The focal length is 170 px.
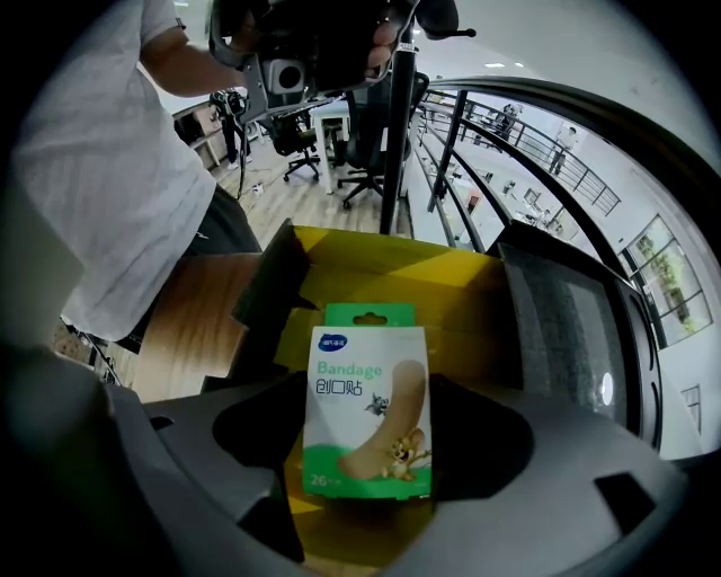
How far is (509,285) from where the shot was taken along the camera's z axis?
0.262 ft

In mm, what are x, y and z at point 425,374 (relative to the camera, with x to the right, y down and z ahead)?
(32, 42, 80)

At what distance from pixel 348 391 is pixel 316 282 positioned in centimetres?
9.4

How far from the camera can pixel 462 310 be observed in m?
0.128

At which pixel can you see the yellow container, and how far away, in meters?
[457, 282], 0.132 meters

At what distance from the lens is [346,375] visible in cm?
8.1

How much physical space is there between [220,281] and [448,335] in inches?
8.84

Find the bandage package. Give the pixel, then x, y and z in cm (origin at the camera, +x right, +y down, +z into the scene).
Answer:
[368,405], at (0.3, 5.5, 7.4)

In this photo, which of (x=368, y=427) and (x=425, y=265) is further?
(x=425, y=265)

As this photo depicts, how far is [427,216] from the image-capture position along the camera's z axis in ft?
3.382

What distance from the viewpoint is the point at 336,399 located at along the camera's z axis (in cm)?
7.6

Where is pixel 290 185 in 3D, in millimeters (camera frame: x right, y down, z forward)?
(-710, -1041, 1418)

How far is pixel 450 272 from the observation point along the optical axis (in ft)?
0.409

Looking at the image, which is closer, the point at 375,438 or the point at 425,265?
the point at 375,438

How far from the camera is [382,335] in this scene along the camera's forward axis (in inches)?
3.55

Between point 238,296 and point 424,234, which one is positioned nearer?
point 238,296

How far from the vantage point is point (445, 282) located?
0.136 m

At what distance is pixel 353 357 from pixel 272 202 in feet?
5.579

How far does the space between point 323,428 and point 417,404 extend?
0.050m
